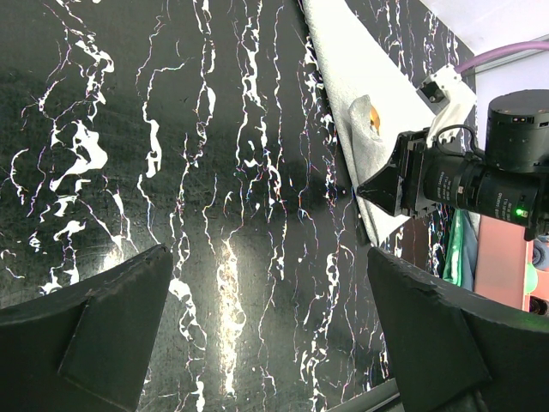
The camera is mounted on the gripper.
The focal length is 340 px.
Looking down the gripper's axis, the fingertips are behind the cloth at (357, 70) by 40.4 cm.
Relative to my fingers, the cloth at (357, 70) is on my right.
